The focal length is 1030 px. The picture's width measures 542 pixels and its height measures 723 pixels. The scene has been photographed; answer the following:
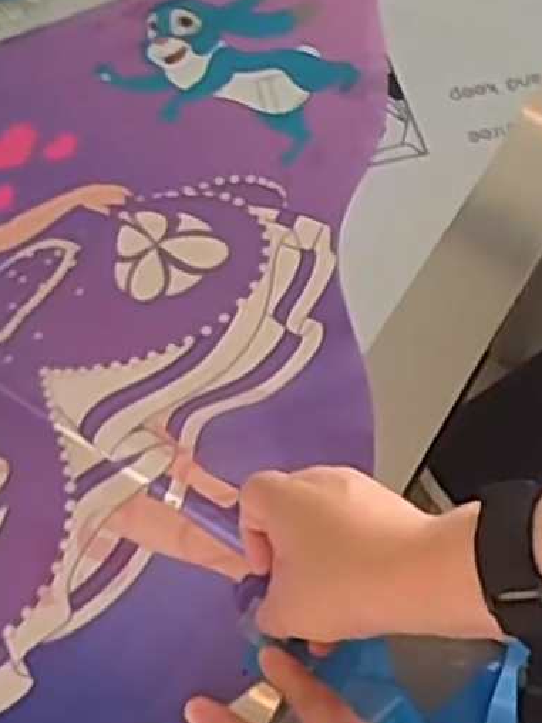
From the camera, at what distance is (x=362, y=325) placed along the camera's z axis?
0.587 m

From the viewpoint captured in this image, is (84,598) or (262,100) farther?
(262,100)

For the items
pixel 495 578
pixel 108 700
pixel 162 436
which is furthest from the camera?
pixel 162 436

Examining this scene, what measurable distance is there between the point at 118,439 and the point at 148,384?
3.5cm

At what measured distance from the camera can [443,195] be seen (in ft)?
2.078

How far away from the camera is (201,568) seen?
53.4 centimetres

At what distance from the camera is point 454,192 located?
2.087 feet

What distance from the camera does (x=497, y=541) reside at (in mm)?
393

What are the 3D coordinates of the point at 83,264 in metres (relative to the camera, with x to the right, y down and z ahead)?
(-0.113, -0.059, 0.624)

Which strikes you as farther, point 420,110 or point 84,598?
point 420,110

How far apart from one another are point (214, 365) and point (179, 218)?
0.346ft

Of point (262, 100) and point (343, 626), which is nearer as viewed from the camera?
point (343, 626)

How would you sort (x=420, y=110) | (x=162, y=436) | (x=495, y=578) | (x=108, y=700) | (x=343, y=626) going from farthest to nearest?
(x=420, y=110), (x=162, y=436), (x=108, y=700), (x=343, y=626), (x=495, y=578)

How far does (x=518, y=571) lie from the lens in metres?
0.382

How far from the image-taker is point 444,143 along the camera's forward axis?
0.643 meters

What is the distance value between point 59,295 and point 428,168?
0.241 meters

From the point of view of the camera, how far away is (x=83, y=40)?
2.293ft

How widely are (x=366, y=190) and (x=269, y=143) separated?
73mm

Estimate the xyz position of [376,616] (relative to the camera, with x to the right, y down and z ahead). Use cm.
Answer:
(4.4, 10.5, 43.0)

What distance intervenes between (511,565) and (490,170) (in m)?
0.323

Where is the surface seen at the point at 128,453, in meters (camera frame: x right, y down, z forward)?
(-0.076, 0.049, 0.565)

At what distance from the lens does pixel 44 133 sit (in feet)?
2.183

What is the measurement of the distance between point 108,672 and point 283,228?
0.269 metres
